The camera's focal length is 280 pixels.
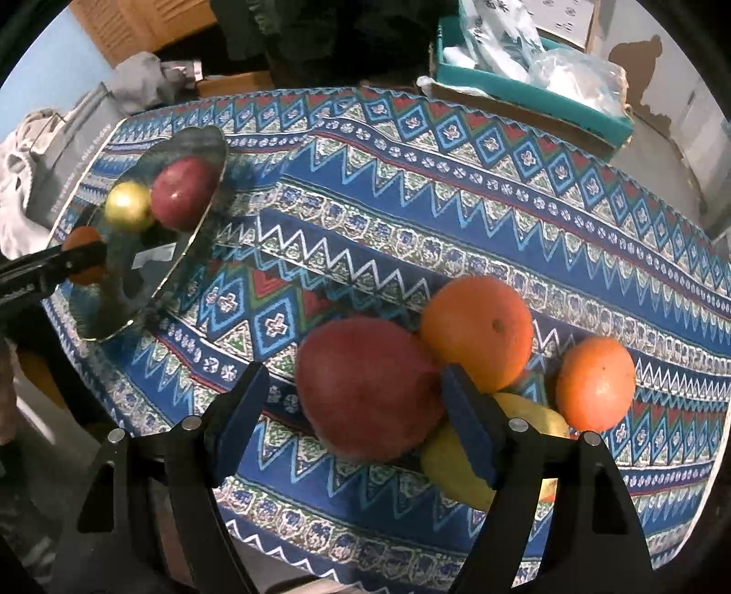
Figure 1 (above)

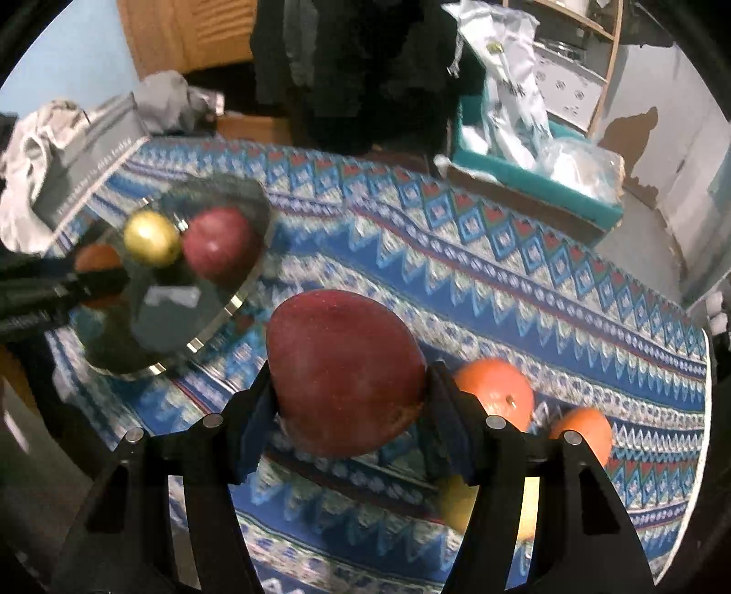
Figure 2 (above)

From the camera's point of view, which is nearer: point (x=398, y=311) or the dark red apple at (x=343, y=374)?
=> The dark red apple at (x=343, y=374), it seems.
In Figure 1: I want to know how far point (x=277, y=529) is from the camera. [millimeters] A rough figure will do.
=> I'd say 130 mm.
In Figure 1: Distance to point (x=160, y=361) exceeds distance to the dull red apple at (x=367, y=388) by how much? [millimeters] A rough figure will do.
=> Just about 80 mm.
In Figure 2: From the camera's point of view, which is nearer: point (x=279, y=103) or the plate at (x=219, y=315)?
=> the plate at (x=219, y=315)
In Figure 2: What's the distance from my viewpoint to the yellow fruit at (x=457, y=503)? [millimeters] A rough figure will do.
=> Close to 120 mm.
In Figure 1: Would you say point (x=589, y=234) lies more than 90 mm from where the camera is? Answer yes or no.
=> Yes.
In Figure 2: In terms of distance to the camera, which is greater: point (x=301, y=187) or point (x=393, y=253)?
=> Point (x=301, y=187) sits farther back.
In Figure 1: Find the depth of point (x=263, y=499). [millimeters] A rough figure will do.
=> Maybe 141 mm.
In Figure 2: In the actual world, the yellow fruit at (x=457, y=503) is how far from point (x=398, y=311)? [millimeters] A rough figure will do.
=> 147 mm
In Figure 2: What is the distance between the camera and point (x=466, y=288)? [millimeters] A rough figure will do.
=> Estimated at 237 mm.
